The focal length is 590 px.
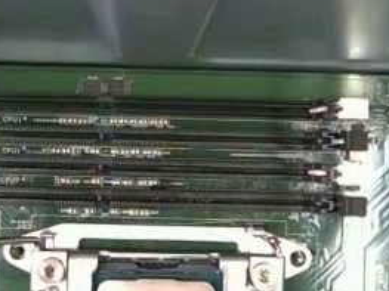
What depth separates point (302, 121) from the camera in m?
0.20

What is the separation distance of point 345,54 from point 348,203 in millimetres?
46

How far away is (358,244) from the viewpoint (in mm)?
204

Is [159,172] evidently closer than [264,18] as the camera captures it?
No

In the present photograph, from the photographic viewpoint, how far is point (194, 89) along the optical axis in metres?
0.20

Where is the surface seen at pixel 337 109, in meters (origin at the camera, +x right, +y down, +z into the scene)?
(0.045, -0.011, 0.189)

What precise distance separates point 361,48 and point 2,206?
12.4 centimetres

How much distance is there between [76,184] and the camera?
7.64 inches

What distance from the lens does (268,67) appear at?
0.20 metres

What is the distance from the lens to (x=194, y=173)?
0.647ft

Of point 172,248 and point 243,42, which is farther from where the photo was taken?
point 172,248

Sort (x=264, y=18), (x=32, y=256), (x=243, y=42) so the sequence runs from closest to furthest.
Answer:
(x=264, y=18) → (x=243, y=42) → (x=32, y=256)

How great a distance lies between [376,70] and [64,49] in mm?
104

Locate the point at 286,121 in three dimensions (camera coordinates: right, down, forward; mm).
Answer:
(30, -8, 199)

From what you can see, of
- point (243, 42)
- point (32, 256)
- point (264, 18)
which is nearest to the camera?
point (264, 18)

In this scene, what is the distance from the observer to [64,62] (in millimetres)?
196

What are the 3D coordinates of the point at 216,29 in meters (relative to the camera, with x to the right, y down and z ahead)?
(0.005, -0.030, 0.150)

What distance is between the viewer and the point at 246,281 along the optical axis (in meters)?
0.19

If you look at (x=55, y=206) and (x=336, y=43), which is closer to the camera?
(x=336, y=43)

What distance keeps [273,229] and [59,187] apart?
7.3cm

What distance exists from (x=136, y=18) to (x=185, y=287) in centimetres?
9.1

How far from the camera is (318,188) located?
0.20m
